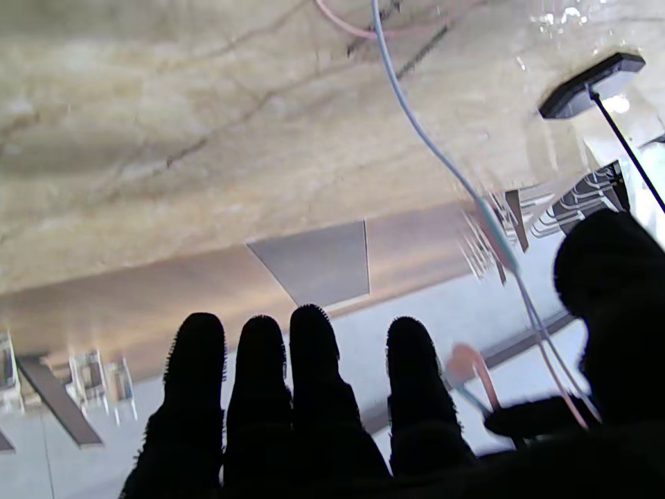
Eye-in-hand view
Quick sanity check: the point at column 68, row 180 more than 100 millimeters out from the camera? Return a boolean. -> True
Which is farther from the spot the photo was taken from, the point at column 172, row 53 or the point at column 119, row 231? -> The point at column 119, row 231.
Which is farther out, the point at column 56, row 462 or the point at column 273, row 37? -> The point at column 56, row 462.
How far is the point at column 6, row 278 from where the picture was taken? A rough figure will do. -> 356 millimeters.
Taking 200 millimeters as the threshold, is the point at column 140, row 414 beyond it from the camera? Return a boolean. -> True
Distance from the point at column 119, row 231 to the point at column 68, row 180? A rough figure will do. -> 100 millimeters.
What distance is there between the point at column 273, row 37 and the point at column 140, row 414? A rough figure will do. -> 413 millimeters.
